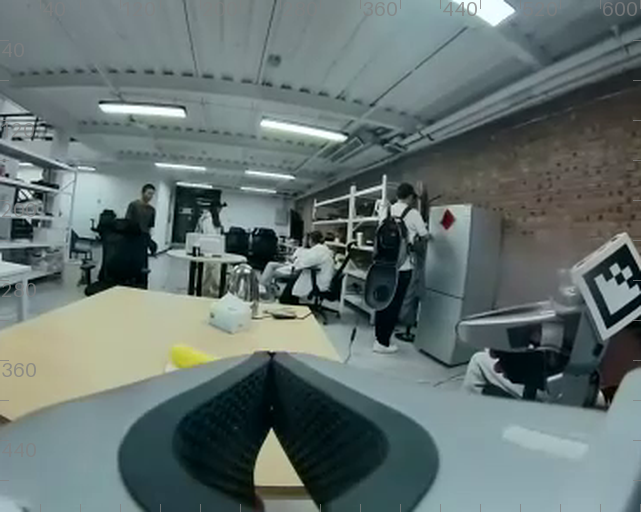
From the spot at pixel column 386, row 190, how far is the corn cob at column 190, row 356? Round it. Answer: Just about 3.4m.
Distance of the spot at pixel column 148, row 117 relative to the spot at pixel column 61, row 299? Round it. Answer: Looks like 3.1m.
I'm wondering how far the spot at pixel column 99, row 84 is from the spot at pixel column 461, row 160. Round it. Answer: Best guess: 4.4m.
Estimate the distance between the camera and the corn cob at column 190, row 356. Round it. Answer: The corn cob at column 190, row 356 sits about 0.5m away.
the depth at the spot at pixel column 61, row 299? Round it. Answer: About 2.2m.
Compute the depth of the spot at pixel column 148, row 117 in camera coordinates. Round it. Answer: I'd say 3.3m.
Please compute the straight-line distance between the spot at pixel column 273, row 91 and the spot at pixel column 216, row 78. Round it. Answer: About 0.7m.
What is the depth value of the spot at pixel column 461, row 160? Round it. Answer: Roughly 3.0m from the viewpoint.
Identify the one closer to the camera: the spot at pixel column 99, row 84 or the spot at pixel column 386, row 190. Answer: the spot at pixel column 99, row 84
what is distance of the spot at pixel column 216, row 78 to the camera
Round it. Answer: Roughly 2.4m.
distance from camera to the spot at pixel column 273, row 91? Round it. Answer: Maybe 2.7m.
